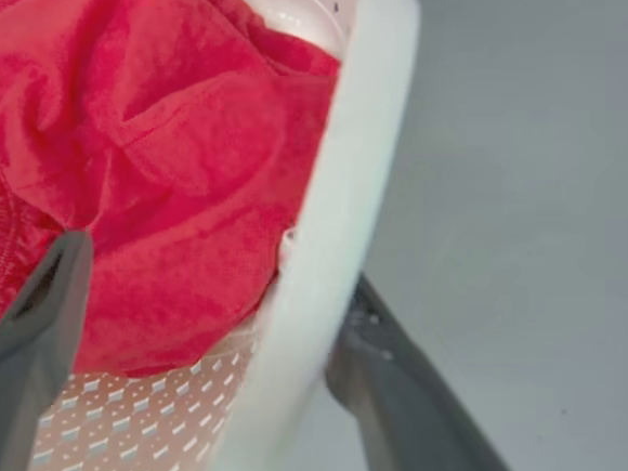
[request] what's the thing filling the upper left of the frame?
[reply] It's a crumpled piece of red, velvety fabric.
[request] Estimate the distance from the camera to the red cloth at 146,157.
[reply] 0.199 m.
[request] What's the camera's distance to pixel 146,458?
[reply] 0.179 m.
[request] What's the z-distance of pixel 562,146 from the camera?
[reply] 0.244 m.
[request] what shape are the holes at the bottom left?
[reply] They look like small elongated slots.
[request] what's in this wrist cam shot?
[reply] A close-up of crumpled red fabric inside a perforated basket with a pale rim, with dark gripper fingers on either side of the rim and a plain grey surface to the right.
